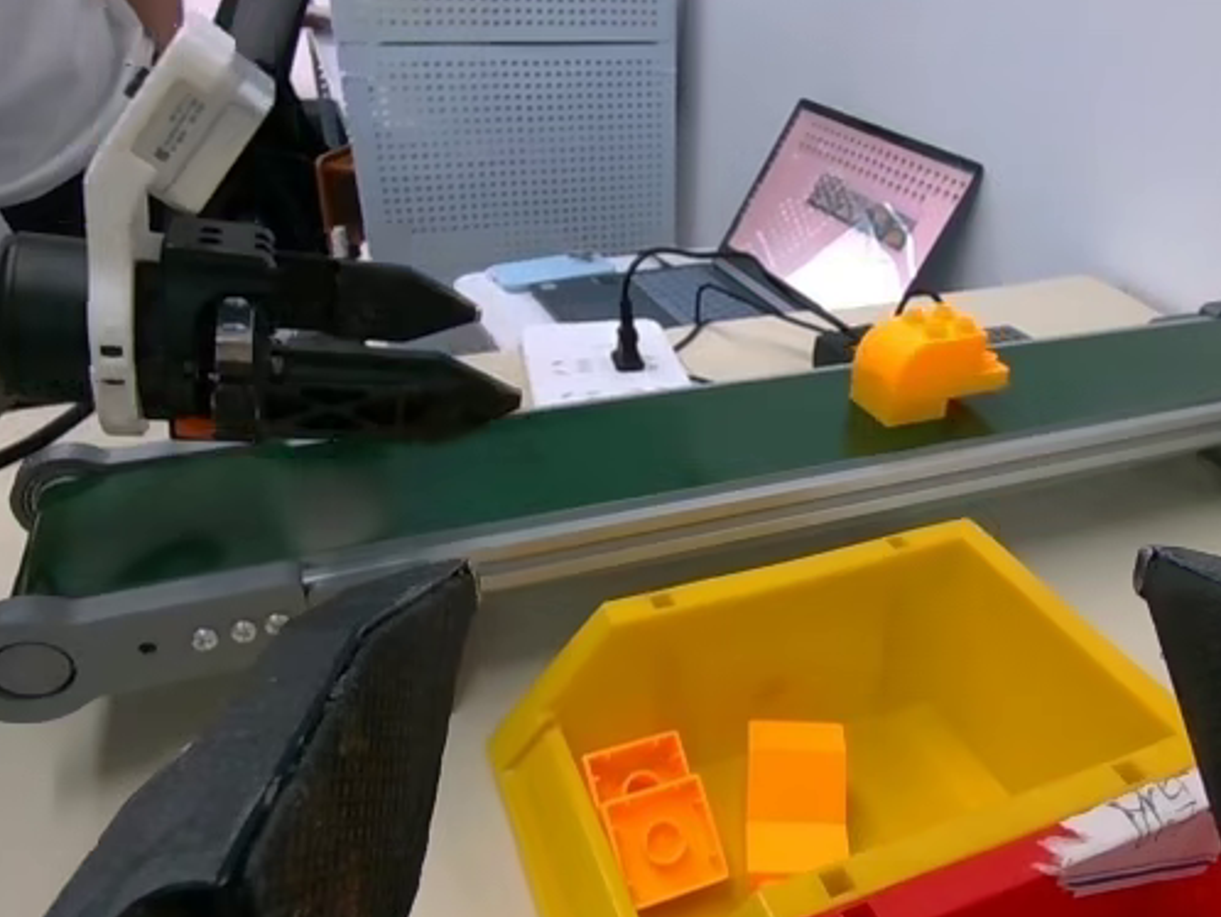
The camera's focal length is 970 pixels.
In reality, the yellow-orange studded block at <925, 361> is 6.2 centimeters wide.
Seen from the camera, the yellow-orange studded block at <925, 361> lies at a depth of 40.3 centimeters.
